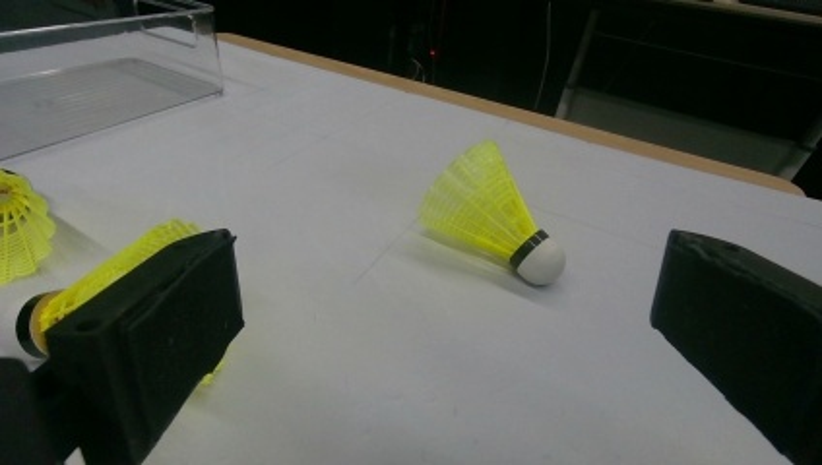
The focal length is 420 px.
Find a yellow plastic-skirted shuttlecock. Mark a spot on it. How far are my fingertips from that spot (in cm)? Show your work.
Where the fingertips would meet: at (443, 256), depth ≈ 11.2 cm
Yellow plastic-skirted shuttlecock: at (26, 225), depth ≈ 20.4 cm
Ahead = object depth - fingertip depth = 20.4 - 11.2 = 9.2 cm
Right of the fingertips ≈ -19.6 cm
Down from the fingertips ≈ -1.0 cm
Total distance = √(ahead² + right² + down²) = √(9.2² + (-19.6)² + (-1.0)²) = 21.7 cm
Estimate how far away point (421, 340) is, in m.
0.196
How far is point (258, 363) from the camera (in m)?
0.178
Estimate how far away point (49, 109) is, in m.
0.290
